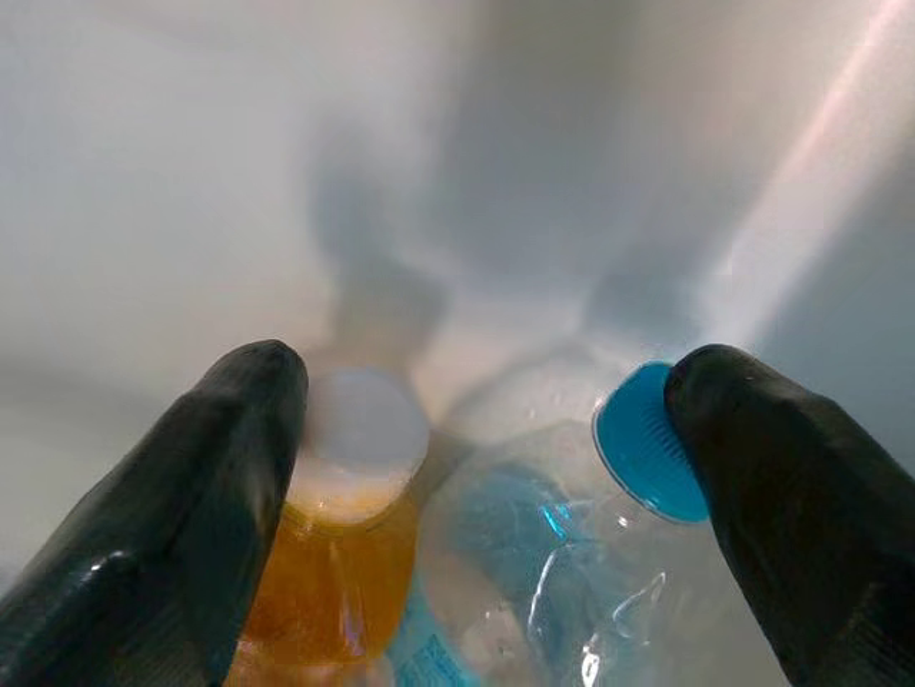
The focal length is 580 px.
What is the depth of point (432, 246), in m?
0.13
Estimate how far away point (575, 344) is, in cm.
13.8
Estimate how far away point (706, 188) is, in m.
0.11
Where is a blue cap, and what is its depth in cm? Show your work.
Location: (644, 437)
Opposite edges: (627, 378), (661, 516)
Size in pixels = sqrt((661 - 627)^2 + (516 - 378)^2) = 142 px
Physical size: about 2.4 cm
Depth = focal length * physical size / size in pixels = 580 * 2.4 / 142 = 9.8 cm
